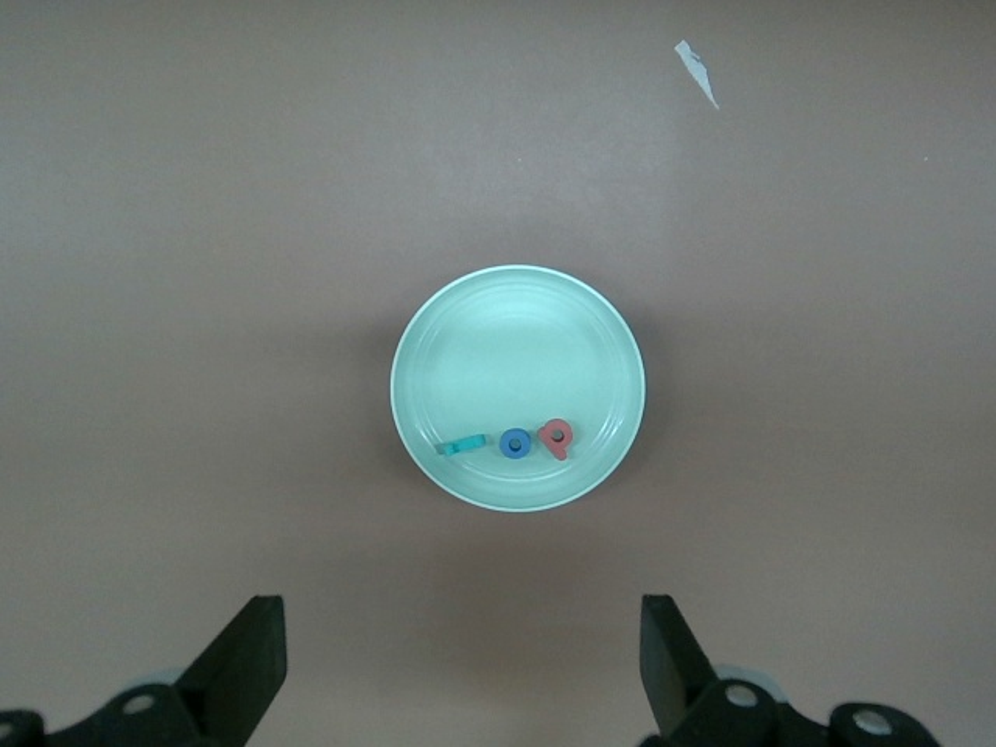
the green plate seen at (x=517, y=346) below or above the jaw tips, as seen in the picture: Above.
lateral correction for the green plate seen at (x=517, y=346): Right.
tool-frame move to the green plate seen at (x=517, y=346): 2.1 cm right; 6.1 cm up; 32.4 cm forward.
